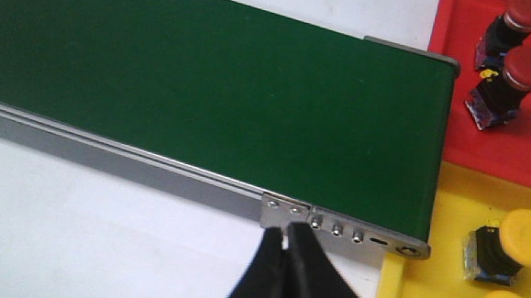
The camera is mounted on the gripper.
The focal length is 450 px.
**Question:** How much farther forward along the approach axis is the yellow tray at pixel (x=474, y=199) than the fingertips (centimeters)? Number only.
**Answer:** 23.6

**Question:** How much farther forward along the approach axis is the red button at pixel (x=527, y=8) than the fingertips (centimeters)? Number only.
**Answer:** 29.5

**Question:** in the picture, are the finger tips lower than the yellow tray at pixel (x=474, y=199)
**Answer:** yes

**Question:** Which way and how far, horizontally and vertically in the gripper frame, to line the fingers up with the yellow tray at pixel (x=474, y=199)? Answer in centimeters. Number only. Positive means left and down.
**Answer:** -15.3, 10.7

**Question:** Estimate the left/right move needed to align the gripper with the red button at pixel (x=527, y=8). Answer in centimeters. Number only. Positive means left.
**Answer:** -19.8

